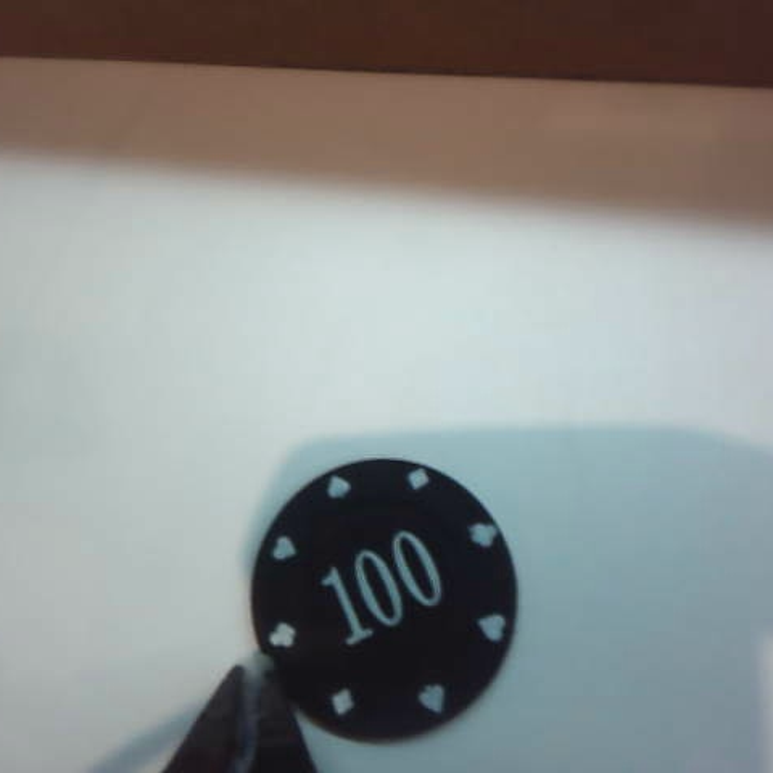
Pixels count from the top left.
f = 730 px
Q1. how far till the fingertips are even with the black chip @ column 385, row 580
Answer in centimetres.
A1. 1.1

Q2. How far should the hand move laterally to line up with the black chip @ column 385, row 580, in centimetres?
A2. right by 1.8

